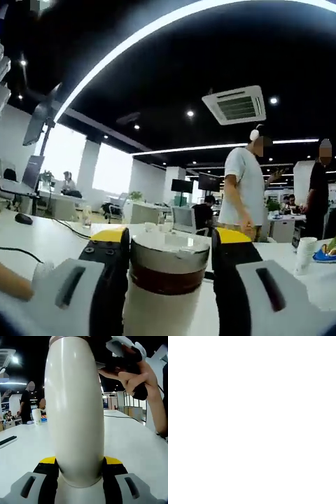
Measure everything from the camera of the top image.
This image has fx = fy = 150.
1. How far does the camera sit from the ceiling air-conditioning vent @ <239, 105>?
83.7 inches
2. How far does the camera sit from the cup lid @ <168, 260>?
3.1 inches
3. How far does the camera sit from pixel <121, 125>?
155.9 inches
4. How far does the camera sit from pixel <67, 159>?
144.5 inches
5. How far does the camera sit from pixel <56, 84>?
85.7 inches
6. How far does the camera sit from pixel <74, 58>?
64.5 inches
